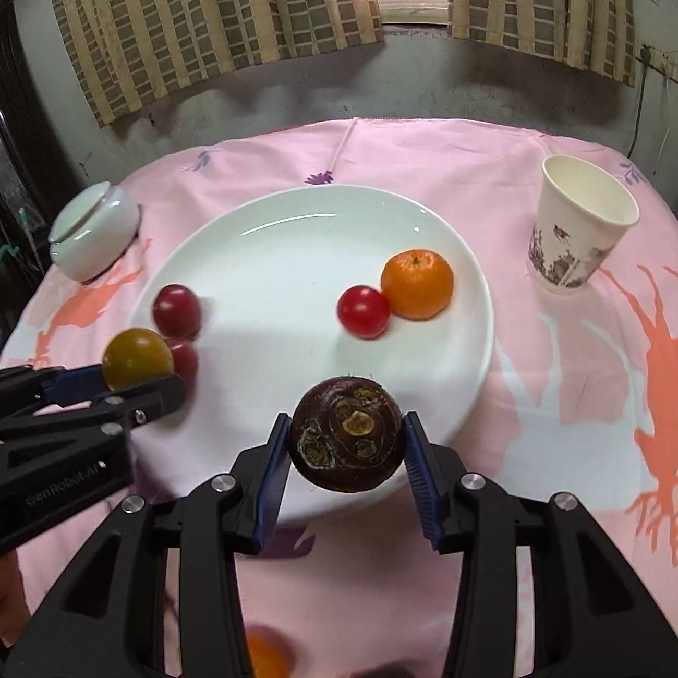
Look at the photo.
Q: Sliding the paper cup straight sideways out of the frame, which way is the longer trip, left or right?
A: left
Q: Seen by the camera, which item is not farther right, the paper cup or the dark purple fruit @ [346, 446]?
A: the dark purple fruit
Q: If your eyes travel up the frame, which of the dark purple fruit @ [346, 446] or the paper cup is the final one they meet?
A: the paper cup
